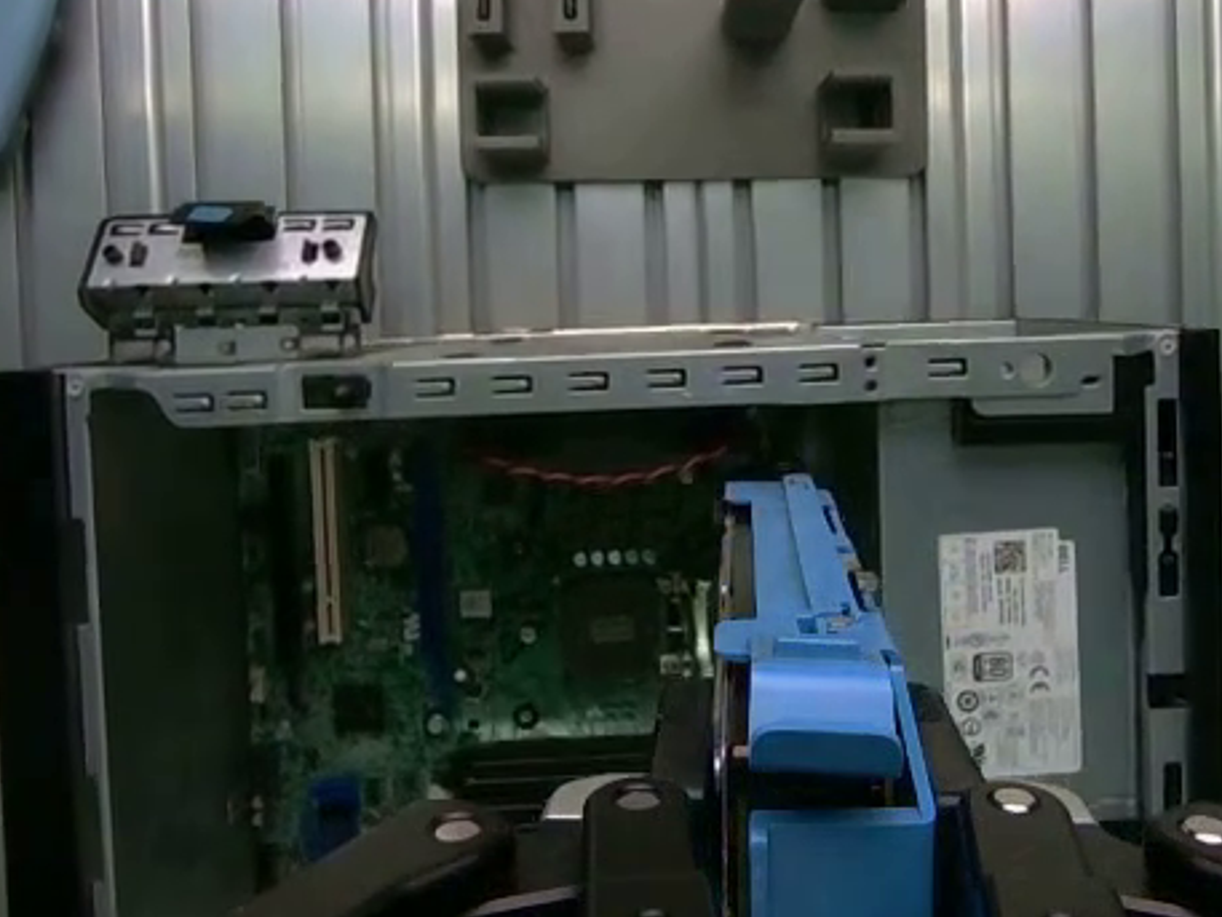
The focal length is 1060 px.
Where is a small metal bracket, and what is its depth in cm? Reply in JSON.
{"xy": [220, 282], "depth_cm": 33.6}
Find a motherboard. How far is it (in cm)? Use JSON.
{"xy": [477, 613], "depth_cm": 45.9}
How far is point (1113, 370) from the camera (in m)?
0.315
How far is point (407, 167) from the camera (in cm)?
47.3
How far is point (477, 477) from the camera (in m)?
0.458
